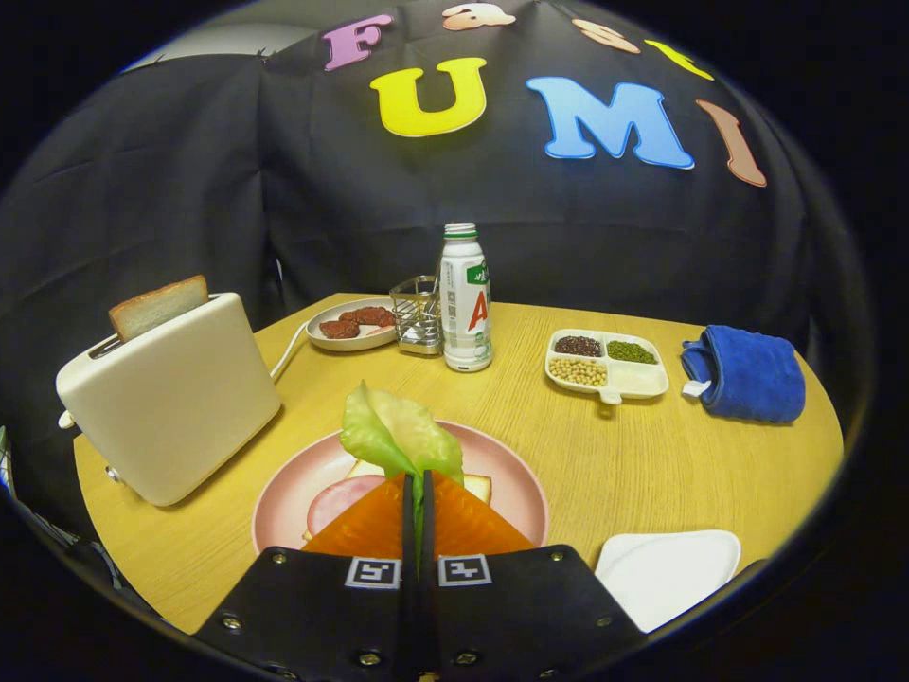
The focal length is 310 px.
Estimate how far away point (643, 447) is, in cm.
22.4
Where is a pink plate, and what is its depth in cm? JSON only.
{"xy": [511, 474], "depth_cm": 20.6}
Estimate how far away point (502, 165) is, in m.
0.53
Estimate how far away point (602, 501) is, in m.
0.18
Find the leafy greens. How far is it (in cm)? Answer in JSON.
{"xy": [399, 434], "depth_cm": 15.3}
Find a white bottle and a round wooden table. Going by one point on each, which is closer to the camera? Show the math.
White bottle: at (465, 297), depth ≈ 34.0 cm
Round wooden table: at (659, 454), depth ≈ 21.1 cm
Depths: 21.1 < 34.0
Closer: round wooden table
